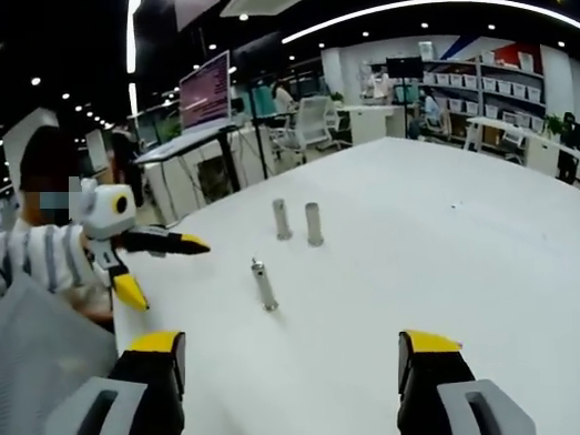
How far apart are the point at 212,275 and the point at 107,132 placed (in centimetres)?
612.2

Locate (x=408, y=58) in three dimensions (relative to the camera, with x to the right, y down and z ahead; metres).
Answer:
(1.817, -2.469, 2.661)

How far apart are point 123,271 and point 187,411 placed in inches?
6.26

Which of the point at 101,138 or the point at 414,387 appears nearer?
the point at 414,387

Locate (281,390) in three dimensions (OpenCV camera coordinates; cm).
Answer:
(-0.7, 15.2, 16.8)

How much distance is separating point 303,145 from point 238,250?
2169 mm

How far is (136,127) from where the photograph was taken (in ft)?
14.540

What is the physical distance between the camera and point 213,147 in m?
1.913

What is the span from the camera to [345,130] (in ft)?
11.650

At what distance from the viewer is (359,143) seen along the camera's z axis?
3.266 metres

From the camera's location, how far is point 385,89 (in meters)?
3.623

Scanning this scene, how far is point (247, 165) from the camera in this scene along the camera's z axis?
213.8cm

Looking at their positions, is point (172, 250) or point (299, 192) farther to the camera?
point (299, 192)

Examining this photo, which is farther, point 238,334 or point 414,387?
point 238,334

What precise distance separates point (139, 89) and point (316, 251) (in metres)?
6.042

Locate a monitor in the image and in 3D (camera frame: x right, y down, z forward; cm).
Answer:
[205, 91], at (-28.2, -43.2, 68.2)

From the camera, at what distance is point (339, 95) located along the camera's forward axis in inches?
149.80

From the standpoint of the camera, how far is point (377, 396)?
5.72 inches
